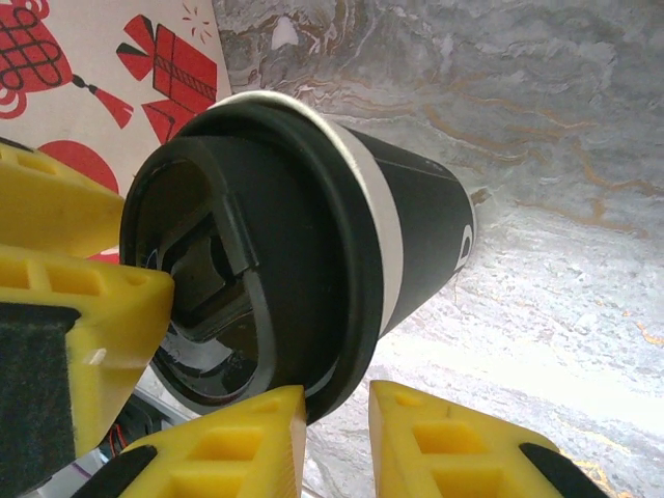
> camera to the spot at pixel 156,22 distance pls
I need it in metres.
0.229 m
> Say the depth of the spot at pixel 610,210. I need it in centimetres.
15.3 cm
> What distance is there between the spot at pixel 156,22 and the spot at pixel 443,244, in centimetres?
21.1 cm
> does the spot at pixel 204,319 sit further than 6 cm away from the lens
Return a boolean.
True
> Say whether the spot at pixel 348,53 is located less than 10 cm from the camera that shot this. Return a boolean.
False
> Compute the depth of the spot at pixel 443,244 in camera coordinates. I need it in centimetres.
13.3 cm
